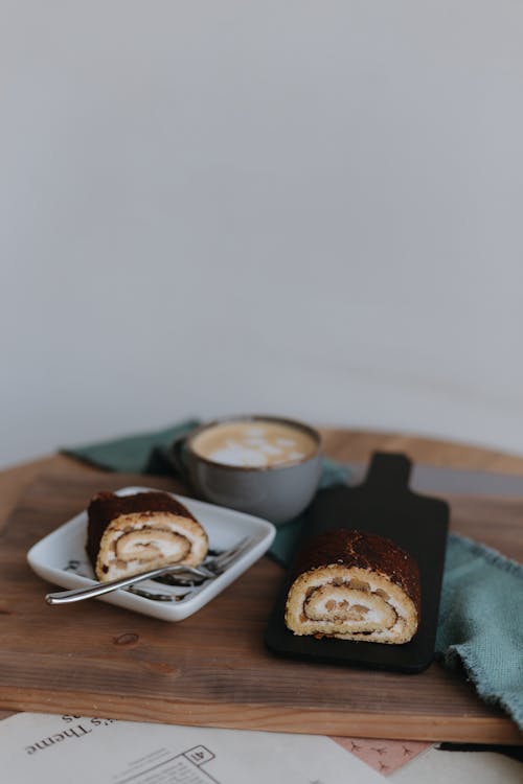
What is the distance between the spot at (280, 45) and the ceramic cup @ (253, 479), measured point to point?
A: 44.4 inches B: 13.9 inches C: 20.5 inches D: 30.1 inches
C

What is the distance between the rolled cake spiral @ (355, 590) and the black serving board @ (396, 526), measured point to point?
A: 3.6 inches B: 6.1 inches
B

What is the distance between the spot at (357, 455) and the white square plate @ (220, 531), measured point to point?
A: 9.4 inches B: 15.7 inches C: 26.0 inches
A

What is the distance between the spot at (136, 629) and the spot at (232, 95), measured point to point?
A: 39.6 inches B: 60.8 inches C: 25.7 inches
C

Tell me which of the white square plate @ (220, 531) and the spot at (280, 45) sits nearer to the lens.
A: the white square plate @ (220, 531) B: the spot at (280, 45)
A

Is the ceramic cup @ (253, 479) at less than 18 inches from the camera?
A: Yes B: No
B

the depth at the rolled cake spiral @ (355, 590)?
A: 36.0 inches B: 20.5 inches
A

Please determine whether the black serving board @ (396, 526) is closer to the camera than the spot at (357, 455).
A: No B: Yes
B

